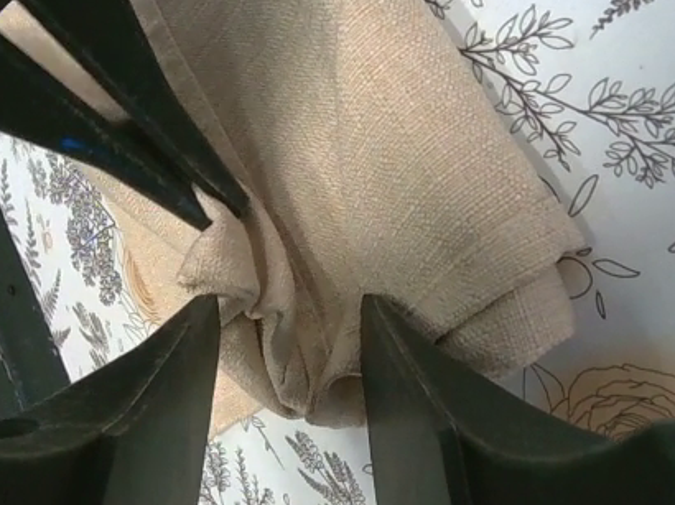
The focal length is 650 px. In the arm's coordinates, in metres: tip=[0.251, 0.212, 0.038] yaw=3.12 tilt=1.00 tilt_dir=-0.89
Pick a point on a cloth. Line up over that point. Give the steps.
Cloth: pixel (302, 51)
Where the gripper would land: (342, 294)
Error right in the picture ≈ -0.012 m
Error up in the picture ≈ 0.060 m
Picture right, in the arm's axes = (cos(yaw), sin(yaw)) = (cos(3.12), sin(3.12)) = (-1.000, 0.022)
Picture up, in the arm's axes = (-sin(yaw), cos(yaw)) = (-0.022, -1.000)
Move = error right × picture right + error up × picture up = -0.012 × (-1.000, 0.022) + 0.060 × (-0.022, -1.000) = (0.011, -0.060) m
Goal = tip + move = (0.251, 0.212) + (0.011, -0.060) = (0.262, 0.152) m
Length of the move = √(0.011² + (-0.060)²) = 0.061 m
Lined up already (within 0.02 m)? 0.061 ≥ 0.02, so no
